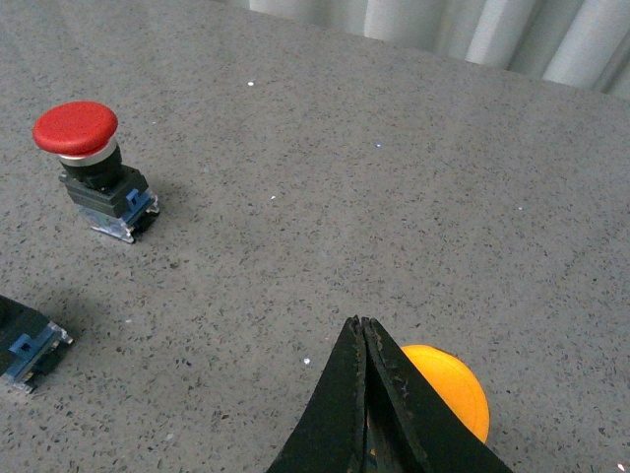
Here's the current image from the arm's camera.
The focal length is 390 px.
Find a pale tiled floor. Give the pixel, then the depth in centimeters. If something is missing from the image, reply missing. missing
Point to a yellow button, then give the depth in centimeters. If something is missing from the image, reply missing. (453, 389), 12cm
